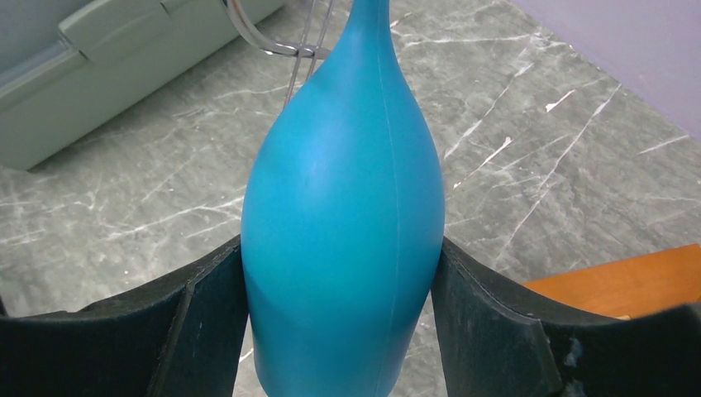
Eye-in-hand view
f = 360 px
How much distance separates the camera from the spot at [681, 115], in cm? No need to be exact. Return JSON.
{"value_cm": 40}
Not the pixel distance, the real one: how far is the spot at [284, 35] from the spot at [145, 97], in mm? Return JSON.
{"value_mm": 196}
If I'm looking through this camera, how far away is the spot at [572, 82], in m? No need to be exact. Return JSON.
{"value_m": 0.44}
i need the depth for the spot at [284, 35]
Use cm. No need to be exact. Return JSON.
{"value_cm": 48}
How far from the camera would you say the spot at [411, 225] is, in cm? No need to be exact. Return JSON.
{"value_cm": 10}
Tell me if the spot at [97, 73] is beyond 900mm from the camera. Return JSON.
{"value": false}
